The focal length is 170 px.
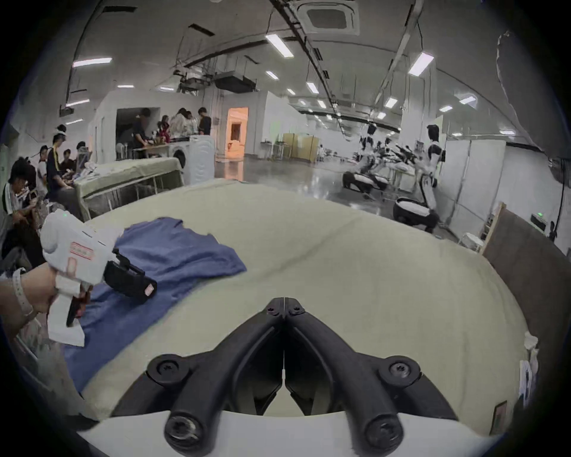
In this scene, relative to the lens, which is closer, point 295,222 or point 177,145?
point 295,222

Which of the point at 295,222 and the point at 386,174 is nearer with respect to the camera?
the point at 295,222

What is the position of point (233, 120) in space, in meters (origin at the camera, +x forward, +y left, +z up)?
(6.358, 2.362, 4.863)

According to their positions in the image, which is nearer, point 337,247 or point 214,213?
point 337,247

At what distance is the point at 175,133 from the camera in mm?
2146

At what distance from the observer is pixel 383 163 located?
3.921 metres

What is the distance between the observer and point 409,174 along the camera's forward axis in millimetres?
2701

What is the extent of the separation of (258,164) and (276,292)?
5739 millimetres

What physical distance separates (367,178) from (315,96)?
18.581ft

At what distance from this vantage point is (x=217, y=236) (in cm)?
47.8

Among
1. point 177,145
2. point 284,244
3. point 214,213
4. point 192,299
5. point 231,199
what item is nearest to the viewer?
point 192,299

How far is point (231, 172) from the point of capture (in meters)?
3.995

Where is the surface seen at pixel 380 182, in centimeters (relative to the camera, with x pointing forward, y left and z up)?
(392.0, -252.6, 123.7)

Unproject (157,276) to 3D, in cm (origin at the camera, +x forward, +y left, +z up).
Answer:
(28.3, 27.3, -10.1)

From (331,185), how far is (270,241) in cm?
366.0

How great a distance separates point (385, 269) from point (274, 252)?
1.052 ft

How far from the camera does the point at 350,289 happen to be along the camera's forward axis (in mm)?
347

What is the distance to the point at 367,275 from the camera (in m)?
0.392

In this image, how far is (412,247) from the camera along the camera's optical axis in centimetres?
56.4

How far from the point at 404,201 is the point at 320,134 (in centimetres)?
594.9

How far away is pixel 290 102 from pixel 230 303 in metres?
8.735

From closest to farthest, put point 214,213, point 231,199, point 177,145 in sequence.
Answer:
point 214,213 < point 231,199 < point 177,145

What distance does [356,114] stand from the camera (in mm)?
6087
